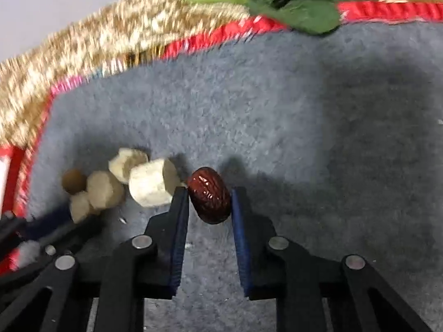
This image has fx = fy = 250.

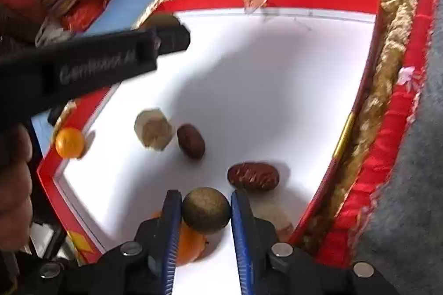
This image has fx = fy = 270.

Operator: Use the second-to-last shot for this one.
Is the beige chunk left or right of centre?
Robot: Left.
